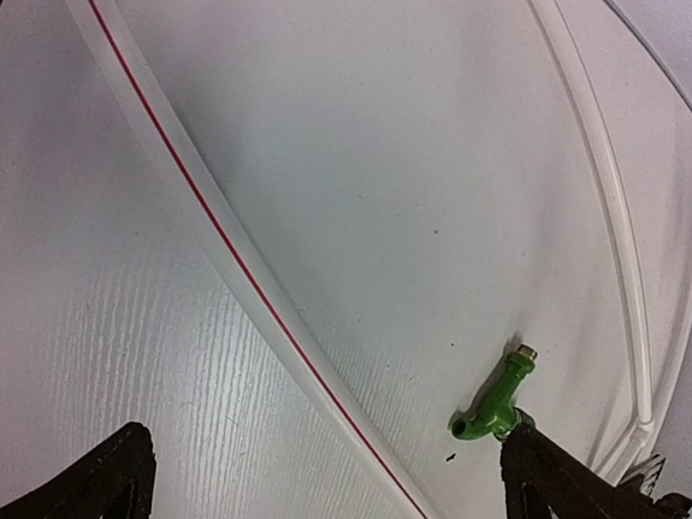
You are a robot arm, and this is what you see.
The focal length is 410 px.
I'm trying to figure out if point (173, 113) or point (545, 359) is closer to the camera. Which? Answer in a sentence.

Point (173, 113) sits closer.

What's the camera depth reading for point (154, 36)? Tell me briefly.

Depth: 0.205 m.

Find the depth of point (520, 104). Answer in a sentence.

The depth is 0.337 m.

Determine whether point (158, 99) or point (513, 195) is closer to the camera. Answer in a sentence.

It's point (158, 99).

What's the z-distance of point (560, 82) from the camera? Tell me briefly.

Close to 0.362 m.

